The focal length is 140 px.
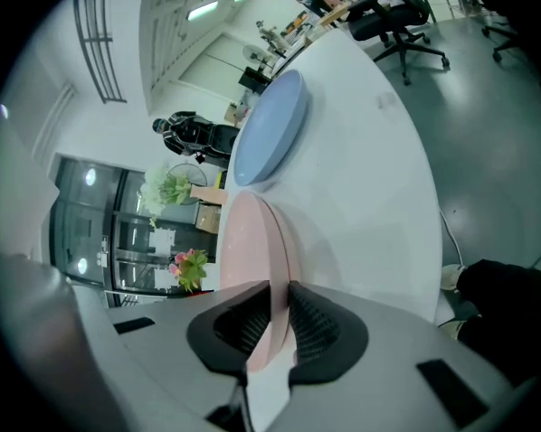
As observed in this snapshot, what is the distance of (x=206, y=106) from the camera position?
2910 millimetres

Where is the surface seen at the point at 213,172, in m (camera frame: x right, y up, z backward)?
(-1.350, 1.018, -3.034)

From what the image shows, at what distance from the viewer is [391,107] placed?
10.5 cm

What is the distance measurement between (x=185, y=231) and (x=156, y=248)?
781mm

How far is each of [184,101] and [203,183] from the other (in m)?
2.260

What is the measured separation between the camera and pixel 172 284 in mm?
2783

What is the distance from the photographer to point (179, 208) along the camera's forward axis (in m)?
2.985

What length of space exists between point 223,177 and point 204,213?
986 millimetres

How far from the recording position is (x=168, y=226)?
2820mm

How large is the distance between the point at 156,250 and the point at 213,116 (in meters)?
3.601

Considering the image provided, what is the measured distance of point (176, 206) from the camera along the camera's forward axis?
2.950 metres

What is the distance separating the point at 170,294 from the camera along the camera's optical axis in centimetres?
271.8

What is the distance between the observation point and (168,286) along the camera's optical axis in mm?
2734

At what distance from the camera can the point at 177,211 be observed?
296.0cm

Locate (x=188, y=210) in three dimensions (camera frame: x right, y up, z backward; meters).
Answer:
(-1.988, 0.140, -3.103)

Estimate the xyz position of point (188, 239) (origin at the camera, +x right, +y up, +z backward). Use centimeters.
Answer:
(-197.8, -55.2, -306.6)
